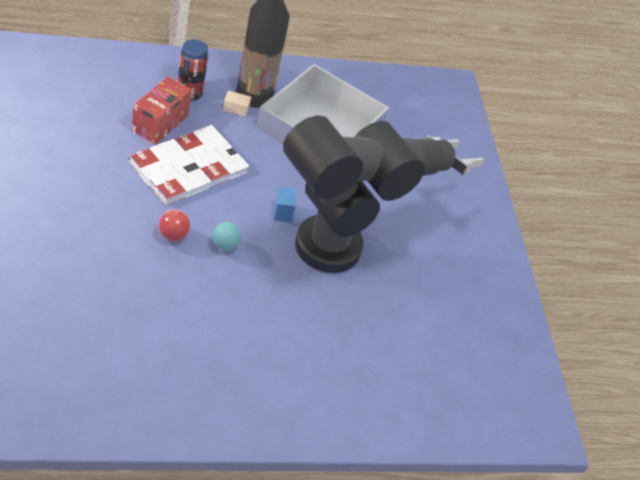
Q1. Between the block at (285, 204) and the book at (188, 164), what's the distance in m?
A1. Looks like 0.24 metres.

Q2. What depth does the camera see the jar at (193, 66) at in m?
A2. It's about 2.42 metres away.

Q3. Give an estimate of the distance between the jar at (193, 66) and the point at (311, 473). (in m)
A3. Close to 1.18 metres.

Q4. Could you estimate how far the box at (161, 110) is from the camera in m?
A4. It's about 2.35 metres away.

